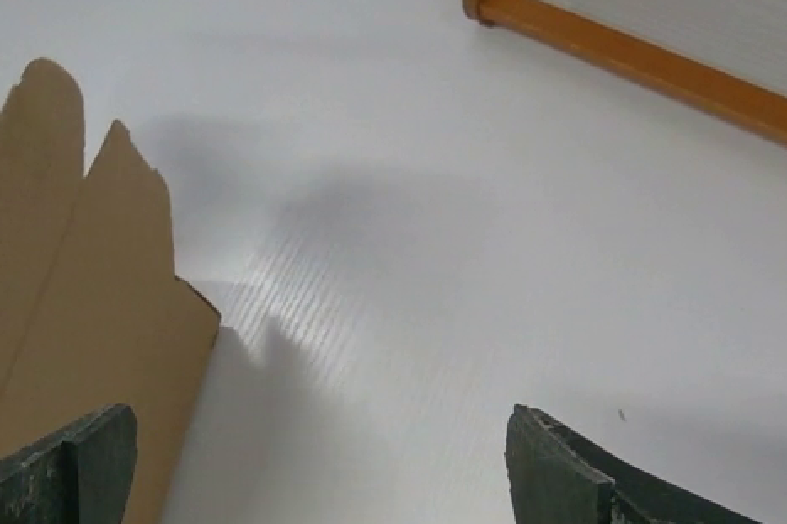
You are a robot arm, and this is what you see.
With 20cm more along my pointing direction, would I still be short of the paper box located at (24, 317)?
no
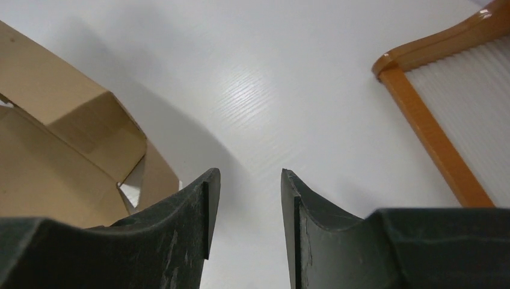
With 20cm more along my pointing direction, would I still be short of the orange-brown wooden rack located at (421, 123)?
no
